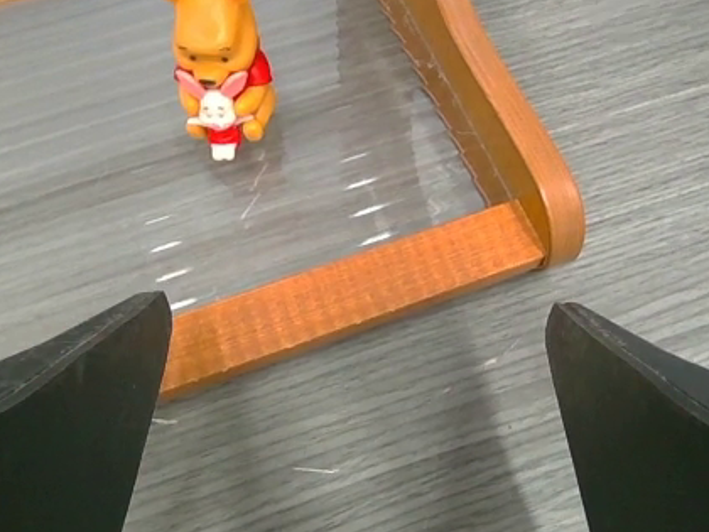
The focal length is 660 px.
- Would the gripper have to move left or right to meet the pink toy? Tell me briefly.
- Should be left.
- Advance the TCP 4 centimeters along its approach direction: would it remain short of the pink toy?
- Yes.
